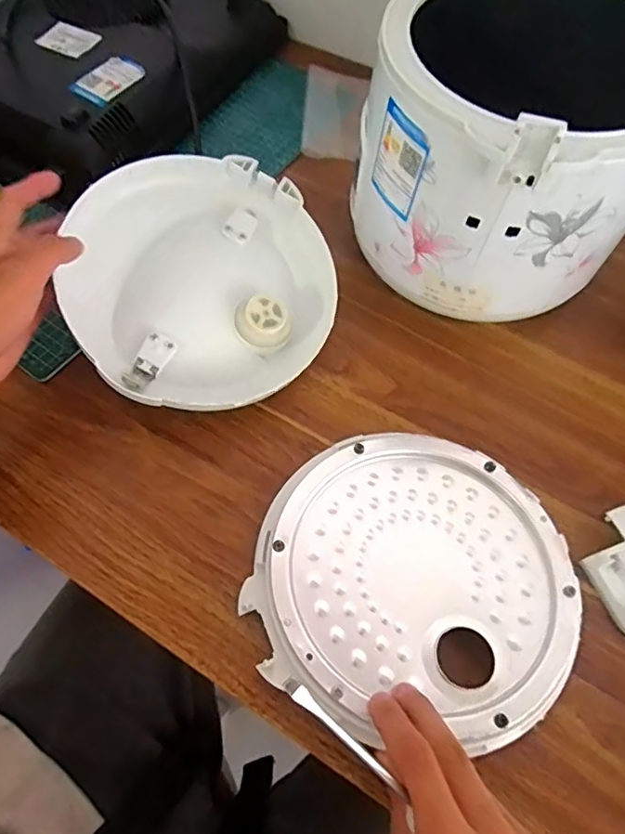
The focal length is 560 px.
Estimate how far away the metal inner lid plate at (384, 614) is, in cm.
35.0
